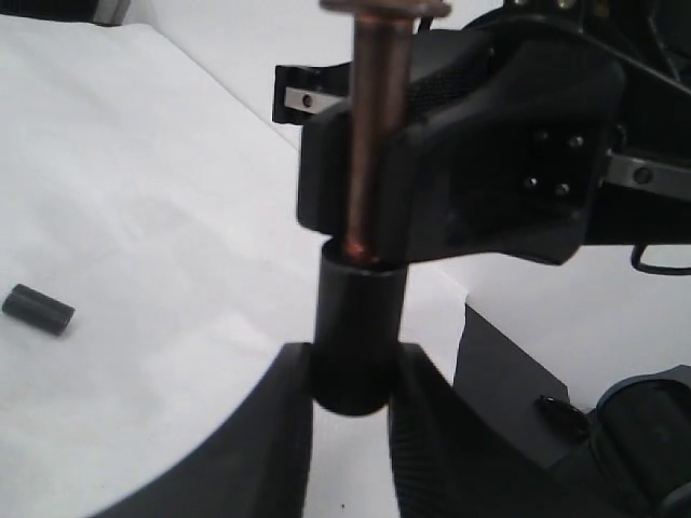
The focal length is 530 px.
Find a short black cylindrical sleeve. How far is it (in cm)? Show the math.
Position in the image: (356, 336)
Endpoints: (316, 324), (398, 335)
Span in pixels = √((398 − 316)² + (335 − 324)²) = 83 px
True span ≈ 1.6 cm
Depth = focal length × true span / span in pixels = 530 × 1.6 / 83 = 10.2 cm
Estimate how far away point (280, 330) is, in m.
0.416
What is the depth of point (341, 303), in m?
0.099
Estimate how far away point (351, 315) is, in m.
0.099
